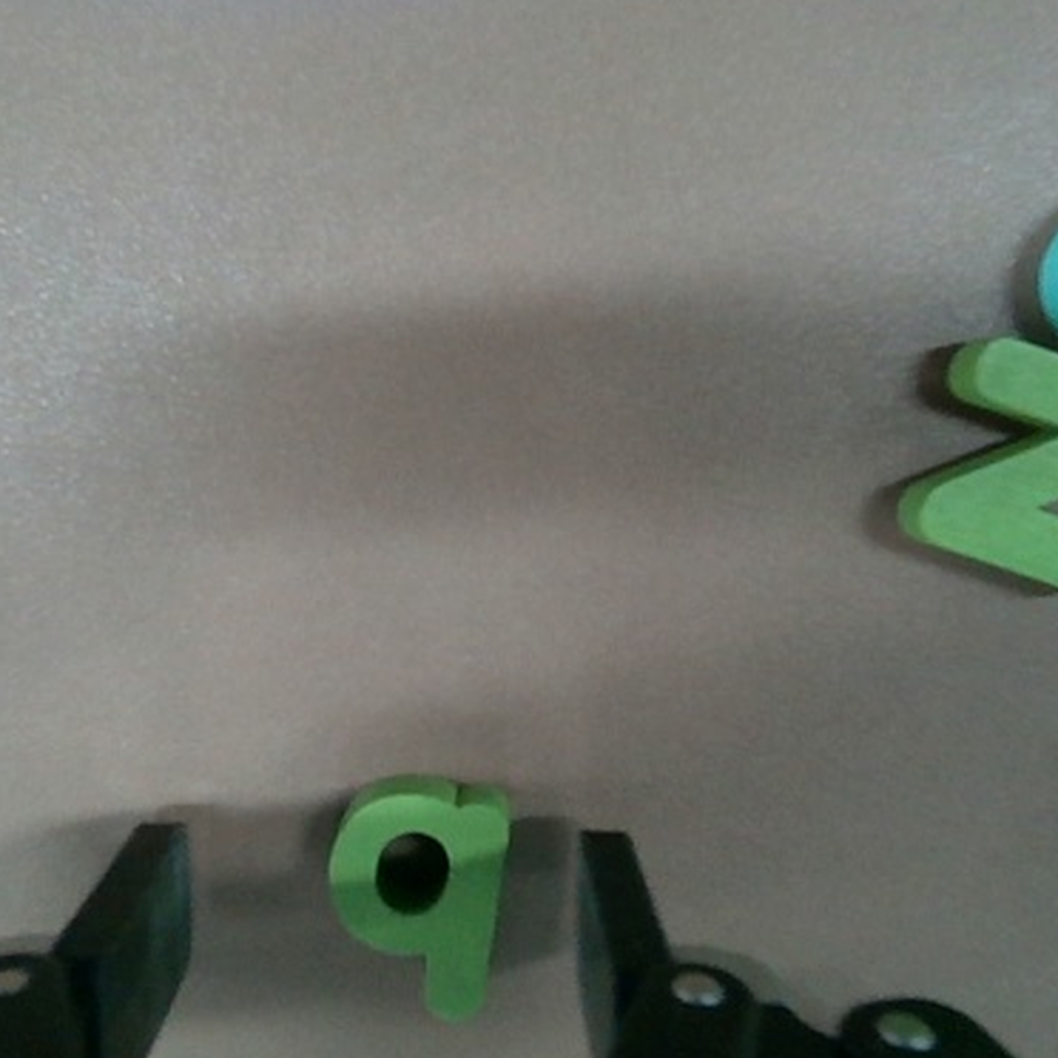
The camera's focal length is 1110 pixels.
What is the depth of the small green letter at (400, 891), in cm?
15.2
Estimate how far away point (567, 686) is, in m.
0.158
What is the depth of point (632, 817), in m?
0.161
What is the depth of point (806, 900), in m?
0.163
